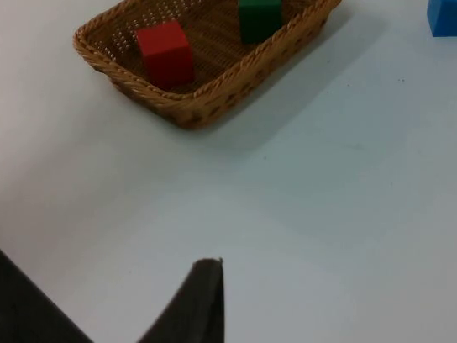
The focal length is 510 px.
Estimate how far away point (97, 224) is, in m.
0.472
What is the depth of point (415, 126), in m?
0.521
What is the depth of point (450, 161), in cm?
48.9
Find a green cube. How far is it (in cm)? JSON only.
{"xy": [259, 0], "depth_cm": 58.0}
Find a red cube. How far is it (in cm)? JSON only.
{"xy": [165, 50], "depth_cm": 53.2}
